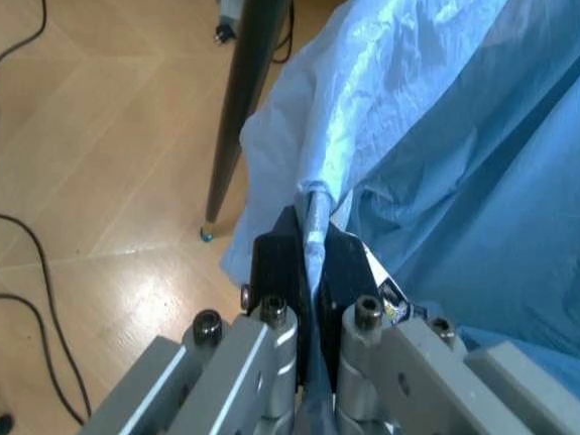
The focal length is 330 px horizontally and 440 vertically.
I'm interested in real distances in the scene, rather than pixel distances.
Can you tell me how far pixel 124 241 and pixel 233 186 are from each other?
0.281 m

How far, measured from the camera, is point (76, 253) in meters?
0.716

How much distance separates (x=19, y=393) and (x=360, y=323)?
827mm

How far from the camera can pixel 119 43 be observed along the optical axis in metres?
0.842

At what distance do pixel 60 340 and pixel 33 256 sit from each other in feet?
0.499

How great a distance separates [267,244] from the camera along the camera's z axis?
0.114 m

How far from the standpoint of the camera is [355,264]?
11.0 centimetres

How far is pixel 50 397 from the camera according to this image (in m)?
0.647

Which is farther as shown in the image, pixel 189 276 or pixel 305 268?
pixel 189 276

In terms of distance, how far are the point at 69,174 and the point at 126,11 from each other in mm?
368

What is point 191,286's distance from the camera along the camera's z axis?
2.531 feet

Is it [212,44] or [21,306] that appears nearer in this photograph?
[21,306]

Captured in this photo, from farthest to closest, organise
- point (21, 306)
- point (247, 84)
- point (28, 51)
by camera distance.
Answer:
point (28, 51) > point (21, 306) > point (247, 84)

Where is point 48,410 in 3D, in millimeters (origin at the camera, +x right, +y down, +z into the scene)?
(-498, 298, 642)

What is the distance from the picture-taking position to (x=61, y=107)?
76.8 centimetres

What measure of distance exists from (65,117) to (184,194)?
1.030ft

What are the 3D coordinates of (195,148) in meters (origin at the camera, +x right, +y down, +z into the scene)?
(-0.246, -0.132, 0.842)

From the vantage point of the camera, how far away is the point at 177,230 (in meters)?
0.789

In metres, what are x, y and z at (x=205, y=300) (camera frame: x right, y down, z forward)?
(-0.203, 0.149, 0.772)

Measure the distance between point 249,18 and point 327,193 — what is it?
10.42 inches

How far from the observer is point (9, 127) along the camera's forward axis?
2.386 feet

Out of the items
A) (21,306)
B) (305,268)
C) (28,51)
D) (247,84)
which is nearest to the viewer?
(305,268)

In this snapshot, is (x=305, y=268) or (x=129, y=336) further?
(x=129, y=336)
